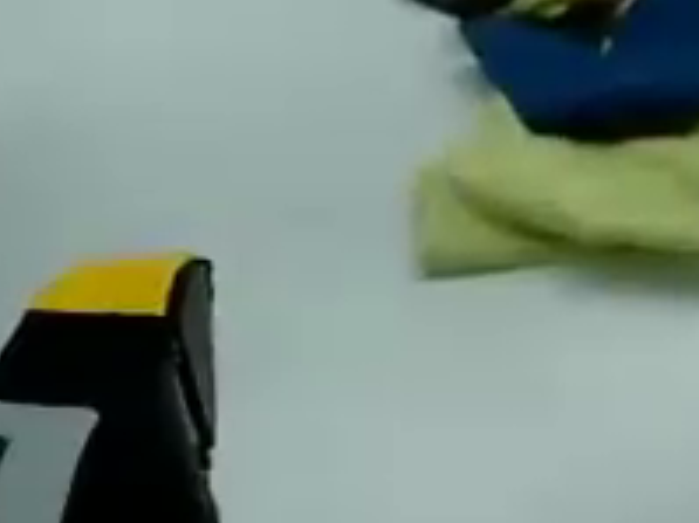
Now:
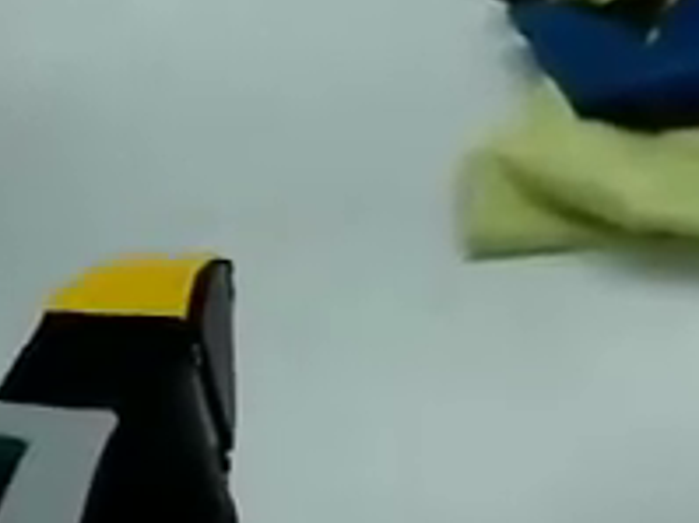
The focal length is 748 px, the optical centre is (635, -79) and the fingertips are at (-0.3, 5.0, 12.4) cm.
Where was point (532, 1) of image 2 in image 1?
[482, 17]
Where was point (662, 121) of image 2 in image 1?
[615, 132]
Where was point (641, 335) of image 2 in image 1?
[604, 347]
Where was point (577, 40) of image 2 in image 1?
[527, 54]
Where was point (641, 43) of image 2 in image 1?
[593, 55]
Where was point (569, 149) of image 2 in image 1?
[521, 165]
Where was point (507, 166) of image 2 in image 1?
[458, 186]
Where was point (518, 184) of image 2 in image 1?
[469, 203]
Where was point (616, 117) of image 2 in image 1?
[569, 131]
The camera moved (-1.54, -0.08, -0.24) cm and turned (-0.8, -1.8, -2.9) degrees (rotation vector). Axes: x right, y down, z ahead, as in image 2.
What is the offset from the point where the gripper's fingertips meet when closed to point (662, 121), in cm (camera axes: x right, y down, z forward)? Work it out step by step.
Same point in image 1: (615, 132)
Lens distortion: small
Without the rotation = (615, 132) rotated by (0.8, 1.8, 2.9) degrees = (628, 120)
Shift in x = 628 − 662 = -34 px
Pixels from centre = 628 − 635 = -7 px
Depth = (focal length × move right − pixels from centre × move ahead) ÷ shift = (748 × (-1.54) − (-7) × (-0.24)) ÷ (-34) = (-1151.92 − 1.68) ÷ (-34) = -1153.6 ÷ (-34) = 33.9 cm
Right of the camera ≈ 1.2 cm
Down from the camera ≈ 9.3 cm
From the fingertips = (right, down, depth) − fingertips = (1.2, 9.3, 33.9) − (-0.3, 5.0, 12.4) = (1.5, 4.3, 21.5) cm
Between the fingers? no
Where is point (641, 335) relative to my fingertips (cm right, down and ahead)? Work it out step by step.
Same point in image 1: (604, 347)
Lens distortion: too large to triangulate
Estimated depth ≈ 24.7 cm
Right of the camera ≈ 0.2 cm
Down from the camera ≈ 15.4 cm
From the fingertips = (right, down, depth) − fingertips = (0.2, 15.4, 24.7) − (-0.3, 5.0, 12.4) = (0.5, 10.4, 12.3) cm
Between the fingers? no
